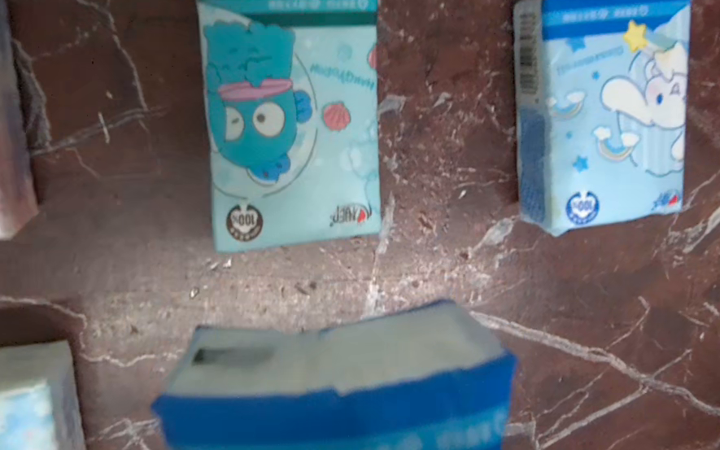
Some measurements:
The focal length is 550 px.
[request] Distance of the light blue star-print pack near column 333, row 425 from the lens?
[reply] It's about 7.2cm away.
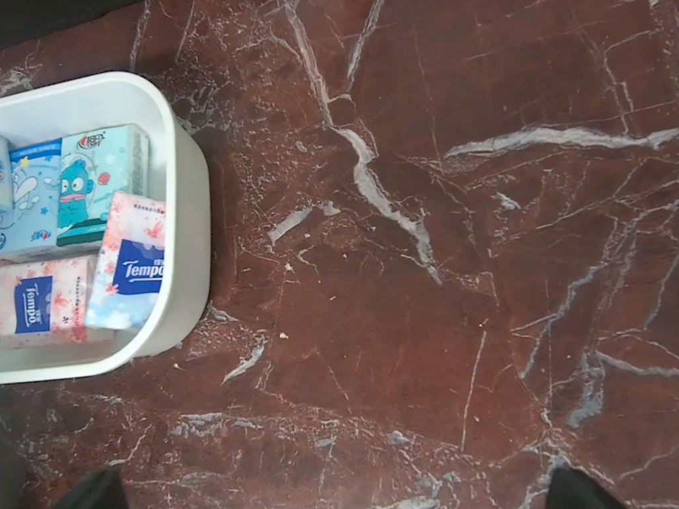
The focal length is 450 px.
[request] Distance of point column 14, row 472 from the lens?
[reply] It's about 30.6cm away.
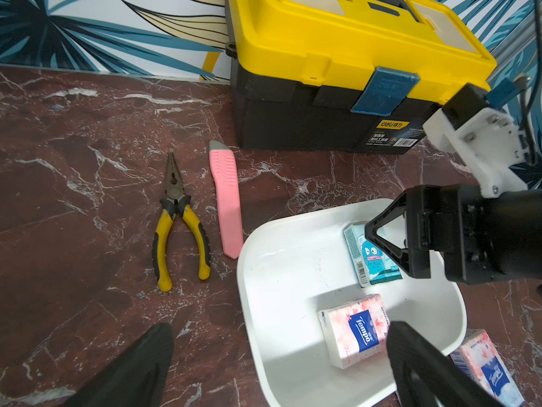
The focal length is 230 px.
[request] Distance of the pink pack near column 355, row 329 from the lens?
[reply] It's about 24.1cm away.
